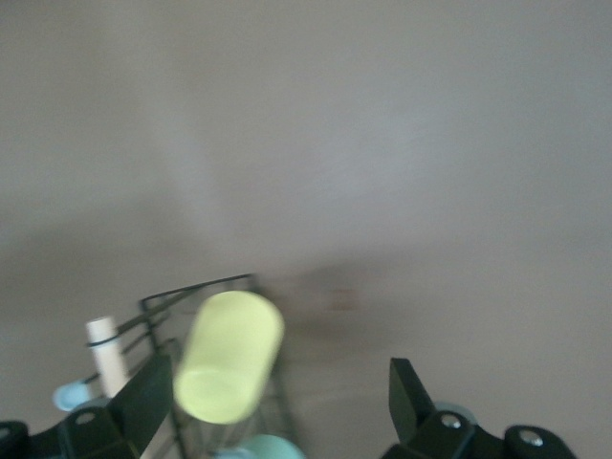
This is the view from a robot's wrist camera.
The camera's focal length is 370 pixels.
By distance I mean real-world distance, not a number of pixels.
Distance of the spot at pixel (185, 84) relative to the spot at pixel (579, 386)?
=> Approx. 52.2 cm.
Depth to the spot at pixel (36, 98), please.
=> Approx. 41.3 cm.
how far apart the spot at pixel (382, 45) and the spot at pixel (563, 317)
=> Approx. 33.5 cm.
